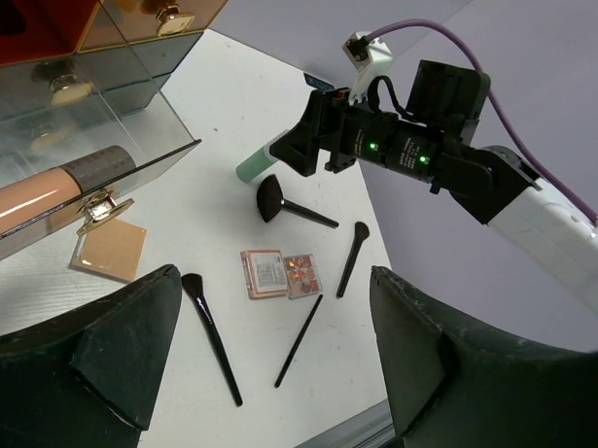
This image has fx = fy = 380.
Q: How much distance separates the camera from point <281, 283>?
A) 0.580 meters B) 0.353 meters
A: A
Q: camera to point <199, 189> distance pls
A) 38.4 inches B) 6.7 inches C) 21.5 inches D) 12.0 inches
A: C
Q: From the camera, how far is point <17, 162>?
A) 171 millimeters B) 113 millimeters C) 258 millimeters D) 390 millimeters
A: D
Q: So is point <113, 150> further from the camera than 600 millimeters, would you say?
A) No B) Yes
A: A
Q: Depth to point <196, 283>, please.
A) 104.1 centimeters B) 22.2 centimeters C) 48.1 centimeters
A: C
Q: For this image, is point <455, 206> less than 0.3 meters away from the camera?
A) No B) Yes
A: A
